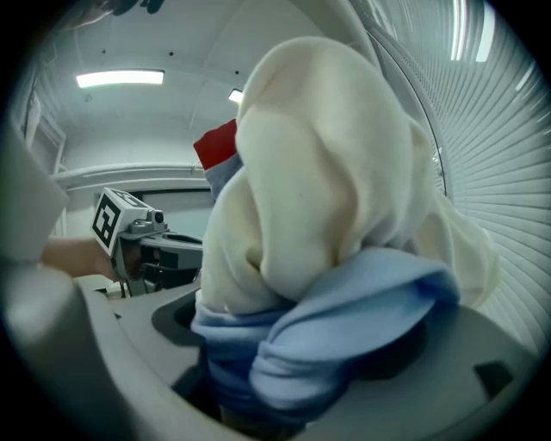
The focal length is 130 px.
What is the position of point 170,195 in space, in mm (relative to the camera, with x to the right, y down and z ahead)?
(-2301, -522, 2307)

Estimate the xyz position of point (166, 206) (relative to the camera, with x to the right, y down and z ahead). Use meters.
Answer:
(-2.314, -0.274, 2.235)

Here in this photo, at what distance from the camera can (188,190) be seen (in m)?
2.646

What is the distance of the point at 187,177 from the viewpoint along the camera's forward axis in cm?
240.2

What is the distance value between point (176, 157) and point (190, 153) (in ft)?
1.026

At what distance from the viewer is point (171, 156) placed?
2007mm

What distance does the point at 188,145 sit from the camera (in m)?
2.211

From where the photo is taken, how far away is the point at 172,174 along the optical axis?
84.38 inches

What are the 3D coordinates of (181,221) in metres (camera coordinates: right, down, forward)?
(-2.110, 0.054, 2.484)

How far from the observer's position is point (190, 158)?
2.266 metres

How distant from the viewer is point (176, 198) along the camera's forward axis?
2434 millimetres

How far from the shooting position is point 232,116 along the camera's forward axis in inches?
105.20

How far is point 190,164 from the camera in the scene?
85.48 inches
